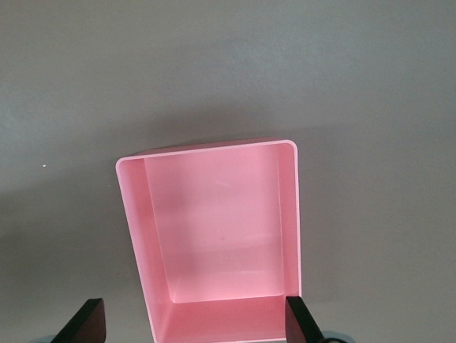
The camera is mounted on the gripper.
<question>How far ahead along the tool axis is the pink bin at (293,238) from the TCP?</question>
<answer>About 11.7 inches.</answer>
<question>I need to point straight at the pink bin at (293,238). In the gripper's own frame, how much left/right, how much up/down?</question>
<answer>5.2 inches to the right and 1.9 inches down.</answer>
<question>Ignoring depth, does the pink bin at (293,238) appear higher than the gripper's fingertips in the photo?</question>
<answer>Yes.</answer>
